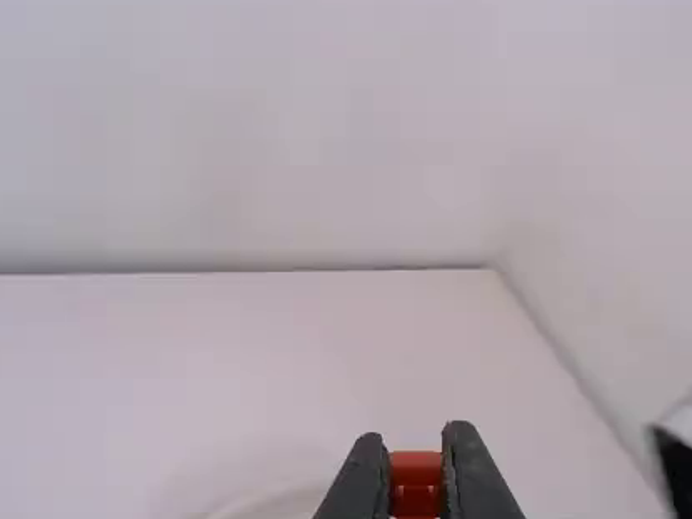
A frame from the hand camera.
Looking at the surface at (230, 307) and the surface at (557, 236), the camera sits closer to the surface at (230, 307).
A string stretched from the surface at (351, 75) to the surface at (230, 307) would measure 10.4 in.
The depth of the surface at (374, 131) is 26.4 in.
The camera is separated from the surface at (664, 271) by 35.3 in.
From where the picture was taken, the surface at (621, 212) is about 37.0 in away.
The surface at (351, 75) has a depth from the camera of 23.4 in.
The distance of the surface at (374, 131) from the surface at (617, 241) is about 18.9 in.
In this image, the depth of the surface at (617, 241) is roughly 37.2 in.
